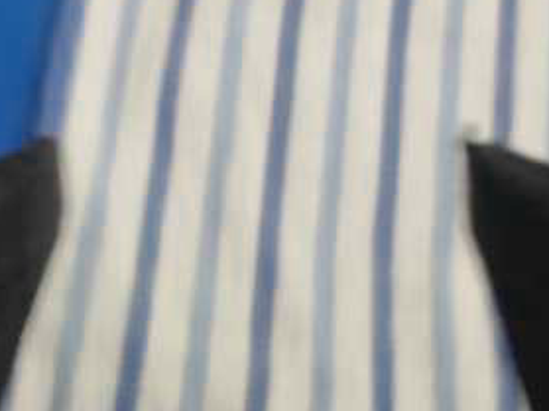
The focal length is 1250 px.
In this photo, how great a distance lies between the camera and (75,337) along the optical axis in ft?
0.87

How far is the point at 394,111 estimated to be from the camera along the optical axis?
0.29 meters

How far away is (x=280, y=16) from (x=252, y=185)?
1.77 inches

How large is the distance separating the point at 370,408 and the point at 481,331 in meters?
0.03

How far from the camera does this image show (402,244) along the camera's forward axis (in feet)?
0.92

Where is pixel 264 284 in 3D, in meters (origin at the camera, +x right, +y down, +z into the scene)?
(-0.002, 0.017, 0.274)

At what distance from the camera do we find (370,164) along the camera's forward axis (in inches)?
11.31

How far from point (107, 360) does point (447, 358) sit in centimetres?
7.3

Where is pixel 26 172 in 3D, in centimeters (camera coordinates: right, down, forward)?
(-2.9, -0.4, 14.6)

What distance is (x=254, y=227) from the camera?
279 mm

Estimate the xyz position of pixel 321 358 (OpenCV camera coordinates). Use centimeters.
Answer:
(1.0, 3.3, 27.0)

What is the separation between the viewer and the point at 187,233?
0.28 metres

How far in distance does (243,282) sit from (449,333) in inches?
1.82

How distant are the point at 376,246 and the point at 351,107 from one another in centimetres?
3.5

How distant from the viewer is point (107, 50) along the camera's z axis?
29.2 centimetres

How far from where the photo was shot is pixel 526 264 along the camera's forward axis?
5.49 inches

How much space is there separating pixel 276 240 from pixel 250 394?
0.114 ft

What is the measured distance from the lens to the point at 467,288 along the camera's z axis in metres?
0.28
